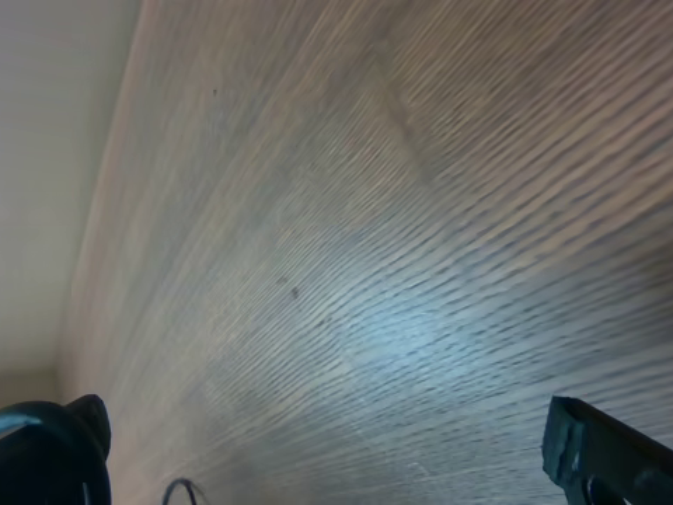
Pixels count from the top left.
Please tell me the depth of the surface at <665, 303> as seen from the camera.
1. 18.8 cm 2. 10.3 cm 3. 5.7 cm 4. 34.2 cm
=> 2.
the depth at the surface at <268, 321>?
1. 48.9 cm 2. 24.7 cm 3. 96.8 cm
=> 2.
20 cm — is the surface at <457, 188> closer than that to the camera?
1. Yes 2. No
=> 1.
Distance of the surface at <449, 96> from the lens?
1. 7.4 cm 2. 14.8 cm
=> 2.
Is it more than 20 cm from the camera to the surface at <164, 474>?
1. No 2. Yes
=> 2.
